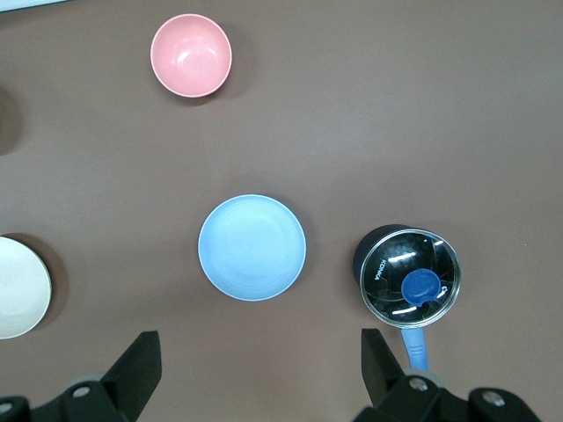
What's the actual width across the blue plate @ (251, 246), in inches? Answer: 8 in
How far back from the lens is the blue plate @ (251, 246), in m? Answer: 0.65 m
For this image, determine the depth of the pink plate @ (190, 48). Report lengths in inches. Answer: 24 in
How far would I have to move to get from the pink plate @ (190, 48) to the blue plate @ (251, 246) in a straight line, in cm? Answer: 38 cm
